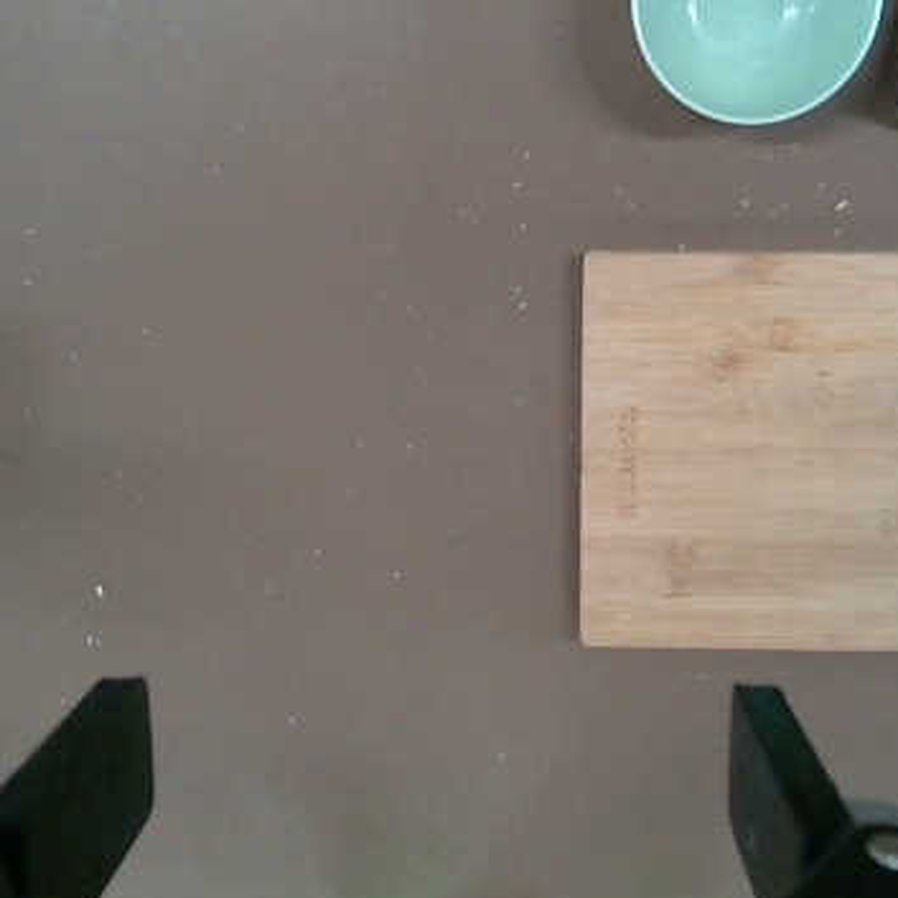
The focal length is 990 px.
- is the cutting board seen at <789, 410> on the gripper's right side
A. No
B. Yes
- B. Yes
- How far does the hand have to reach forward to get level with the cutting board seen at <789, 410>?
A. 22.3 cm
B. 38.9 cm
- B. 38.9 cm
